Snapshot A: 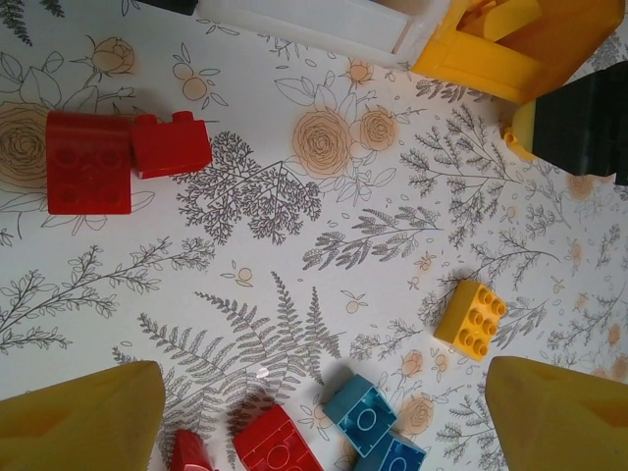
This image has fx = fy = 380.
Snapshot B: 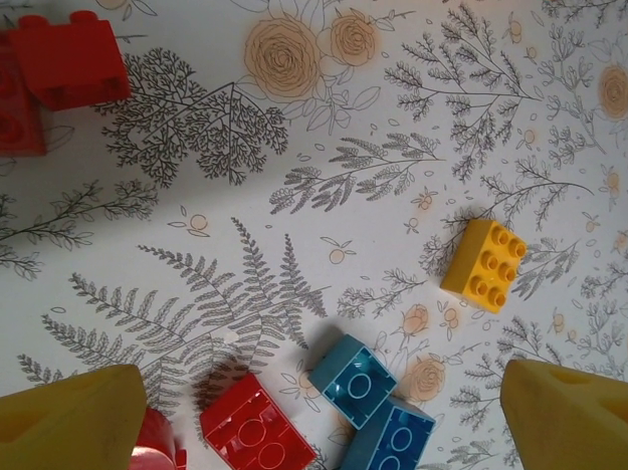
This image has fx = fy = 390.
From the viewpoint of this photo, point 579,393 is 0.072m away.
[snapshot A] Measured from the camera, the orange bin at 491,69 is 0.238m away.
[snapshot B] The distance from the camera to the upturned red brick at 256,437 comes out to 0.176m.
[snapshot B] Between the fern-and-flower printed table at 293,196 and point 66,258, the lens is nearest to point 66,258.
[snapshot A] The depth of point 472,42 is 0.222m.
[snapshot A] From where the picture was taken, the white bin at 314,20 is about 0.188m away.
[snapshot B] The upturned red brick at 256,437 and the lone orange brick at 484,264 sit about 0.152m from each other.
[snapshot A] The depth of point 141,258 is 0.191m.
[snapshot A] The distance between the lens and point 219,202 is 0.207m.
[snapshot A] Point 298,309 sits 0.228m from the camera.
